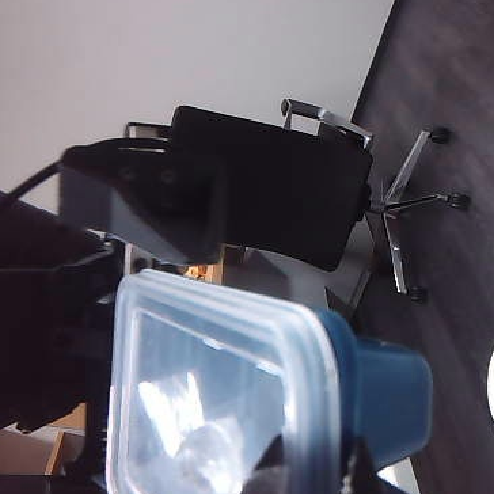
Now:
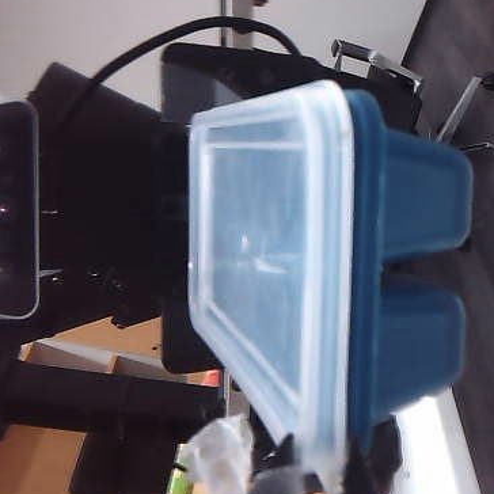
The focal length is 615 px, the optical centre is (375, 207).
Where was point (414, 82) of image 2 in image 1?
[364, 137]
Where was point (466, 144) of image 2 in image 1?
[417, 197]
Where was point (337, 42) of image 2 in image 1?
[286, 102]
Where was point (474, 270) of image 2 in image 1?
[432, 322]
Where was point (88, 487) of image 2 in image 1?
out of view
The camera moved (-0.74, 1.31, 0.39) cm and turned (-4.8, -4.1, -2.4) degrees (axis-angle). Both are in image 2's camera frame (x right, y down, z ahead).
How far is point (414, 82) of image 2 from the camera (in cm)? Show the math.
In image 1: (364, 137)
Lens distortion: small
Corrected for the turn = (364, 137) rotated by (4.8, 4.1, 2.4) degrees = (412, 85)
Disparity in y = 85 - 82 = 3 px, too small to triangulate
Estimated depth ≈ 256.9 cm
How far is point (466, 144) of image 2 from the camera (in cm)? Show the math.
In image 1: (417, 197)
Lens distortion: small
Corrected for the turn = (417, 197) rotated by (4.8, 4.1, 2.4) degrees = (463, 148)
Disparity in y = 148 - 144 = 4 px, too small to triangulate
Estimated depth ≈ 260.2 cm
